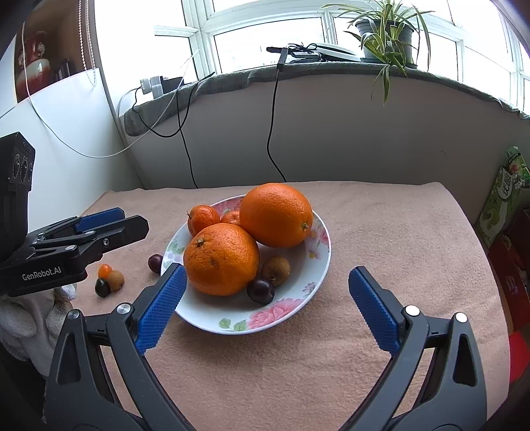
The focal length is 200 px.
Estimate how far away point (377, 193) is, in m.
0.28
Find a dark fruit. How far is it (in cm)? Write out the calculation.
Position in the image: (260, 290)
Opposite edges: (247, 284), (273, 297)
Size in the image = sqrt((273 - 247)^2 + (297 - 284)^2) = 29 px
Physical size ≈ 2.5 cm
Distance = focal length * physical size / size in the image = 200 * 2.5 / 29 = 17.2 cm
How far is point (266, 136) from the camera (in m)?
0.43
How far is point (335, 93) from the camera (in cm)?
34.3
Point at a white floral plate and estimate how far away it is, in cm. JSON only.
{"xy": [234, 315], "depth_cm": 15.7}
